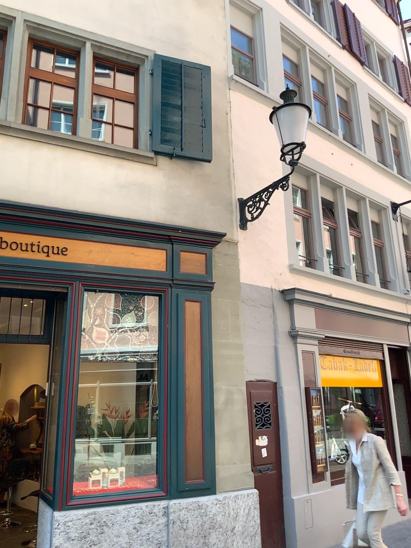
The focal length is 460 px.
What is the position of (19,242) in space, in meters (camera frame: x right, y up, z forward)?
(-1.82, 0.30, 4.46)

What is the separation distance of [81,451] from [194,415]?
3.90 ft

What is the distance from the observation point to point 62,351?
445 cm

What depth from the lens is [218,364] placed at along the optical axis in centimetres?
498

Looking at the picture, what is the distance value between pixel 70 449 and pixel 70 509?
1.64 feet

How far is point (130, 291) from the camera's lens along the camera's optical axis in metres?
4.90

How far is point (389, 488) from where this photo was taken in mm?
4367

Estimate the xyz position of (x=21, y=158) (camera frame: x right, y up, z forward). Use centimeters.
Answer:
(-190, 117, 470)

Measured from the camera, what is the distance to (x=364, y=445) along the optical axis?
4.48 meters

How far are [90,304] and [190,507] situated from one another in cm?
224

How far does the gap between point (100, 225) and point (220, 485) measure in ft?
9.68

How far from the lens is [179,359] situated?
482cm

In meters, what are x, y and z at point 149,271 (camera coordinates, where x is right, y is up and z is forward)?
(-0.61, 0.01, 4.98)

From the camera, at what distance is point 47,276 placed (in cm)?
451

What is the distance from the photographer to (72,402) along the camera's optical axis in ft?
14.2

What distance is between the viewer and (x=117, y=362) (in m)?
4.84

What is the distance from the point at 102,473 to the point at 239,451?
4.71 ft
